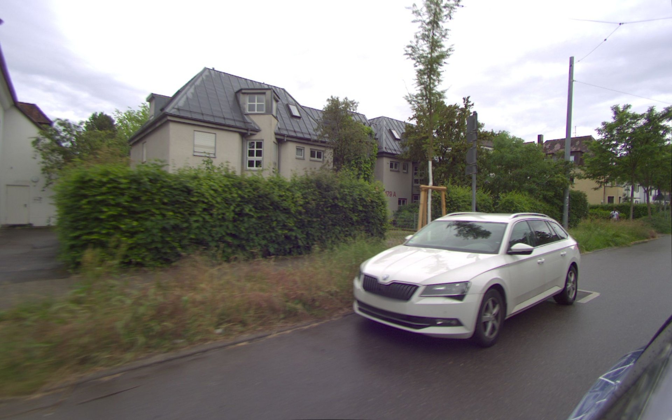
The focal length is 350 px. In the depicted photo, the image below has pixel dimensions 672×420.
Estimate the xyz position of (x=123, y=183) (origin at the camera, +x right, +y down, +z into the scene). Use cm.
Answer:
(-418, -43, 697)

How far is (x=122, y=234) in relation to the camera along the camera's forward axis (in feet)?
22.8

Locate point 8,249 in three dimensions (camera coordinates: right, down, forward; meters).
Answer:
(-9.01, 1.16, 9.68)

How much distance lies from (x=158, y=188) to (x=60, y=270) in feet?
7.77

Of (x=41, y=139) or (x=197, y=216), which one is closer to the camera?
(x=197, y=216)

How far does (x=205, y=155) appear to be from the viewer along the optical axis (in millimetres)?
18588

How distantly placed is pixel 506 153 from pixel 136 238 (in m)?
22.1

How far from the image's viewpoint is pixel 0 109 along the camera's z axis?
17.6 m

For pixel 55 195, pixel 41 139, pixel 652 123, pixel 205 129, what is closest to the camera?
pixel 55 195

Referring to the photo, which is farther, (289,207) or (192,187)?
(289,207)

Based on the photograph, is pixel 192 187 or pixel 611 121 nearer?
pixel 192 187

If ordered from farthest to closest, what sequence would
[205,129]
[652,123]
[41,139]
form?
[652,123], [41,139], [205,129]

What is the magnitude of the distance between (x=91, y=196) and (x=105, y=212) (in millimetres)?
398

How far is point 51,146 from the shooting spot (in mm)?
17739

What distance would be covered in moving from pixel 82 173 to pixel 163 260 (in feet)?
7.43

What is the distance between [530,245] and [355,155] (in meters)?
20.6

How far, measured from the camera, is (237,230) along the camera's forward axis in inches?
334

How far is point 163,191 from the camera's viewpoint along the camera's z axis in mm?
7363

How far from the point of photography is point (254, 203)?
8777 mm

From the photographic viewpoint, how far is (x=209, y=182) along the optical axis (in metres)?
8.17

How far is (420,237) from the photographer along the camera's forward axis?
561 cm

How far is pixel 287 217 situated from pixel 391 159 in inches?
788

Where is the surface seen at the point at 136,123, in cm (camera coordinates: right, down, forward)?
(-1704, -699, 3041)
